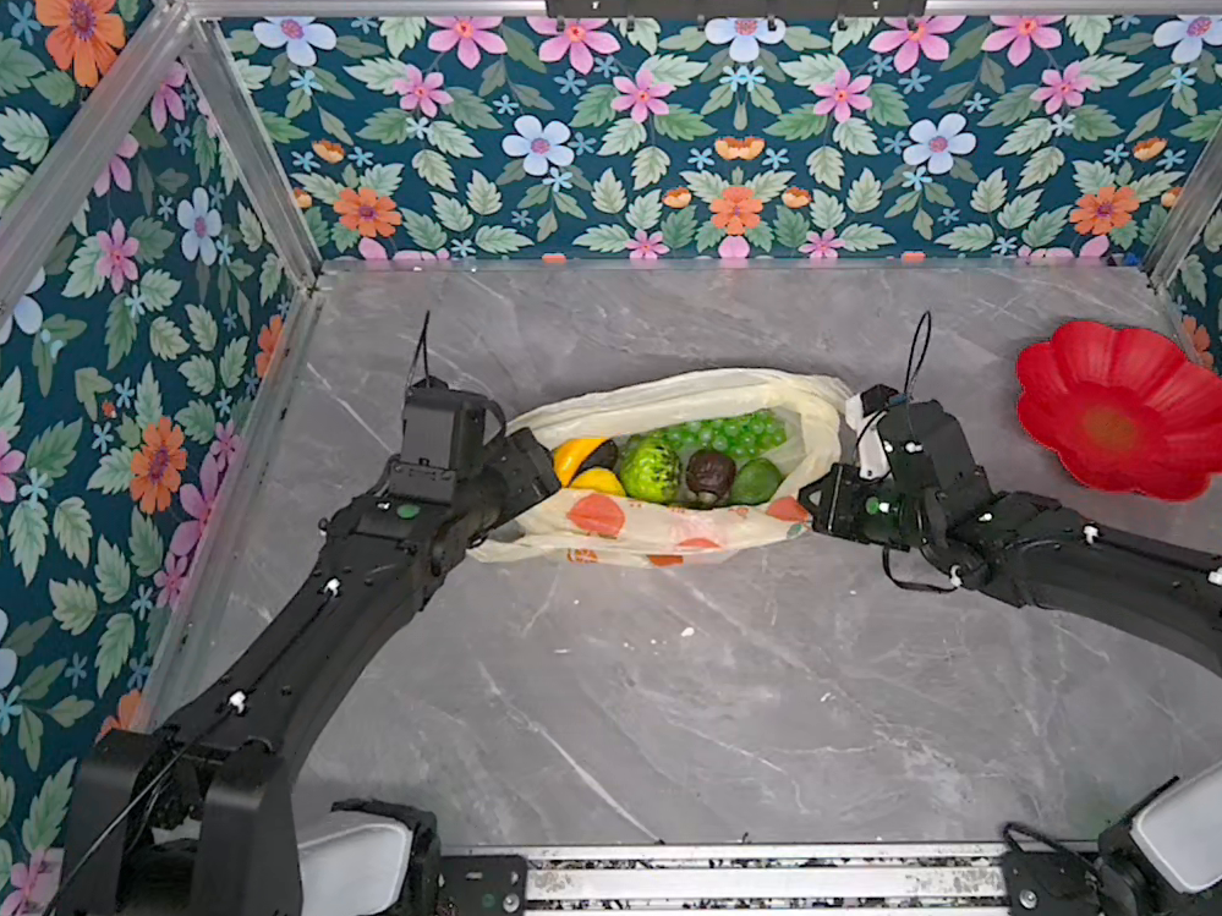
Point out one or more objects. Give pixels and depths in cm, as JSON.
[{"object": "red flower-shaped plate", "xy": [1128, 410], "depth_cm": 108.7}, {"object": "black hook rack", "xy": [851, 4], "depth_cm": 93.5}]
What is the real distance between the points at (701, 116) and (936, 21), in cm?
28.9
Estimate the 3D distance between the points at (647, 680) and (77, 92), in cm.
76.9
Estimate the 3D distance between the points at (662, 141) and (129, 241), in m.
0.594
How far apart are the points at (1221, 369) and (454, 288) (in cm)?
100.9
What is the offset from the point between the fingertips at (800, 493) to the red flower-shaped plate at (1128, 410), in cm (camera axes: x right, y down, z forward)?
41.9, -7.2, 17.6
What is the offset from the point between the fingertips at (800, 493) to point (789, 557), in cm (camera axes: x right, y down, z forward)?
-0.5, 7.8, 5.6
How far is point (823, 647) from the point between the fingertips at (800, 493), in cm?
15.6
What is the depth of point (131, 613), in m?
0.910
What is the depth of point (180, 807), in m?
0.455
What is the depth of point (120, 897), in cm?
42.2
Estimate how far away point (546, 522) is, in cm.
89.8
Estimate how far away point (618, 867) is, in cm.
78.8
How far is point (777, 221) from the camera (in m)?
1.224
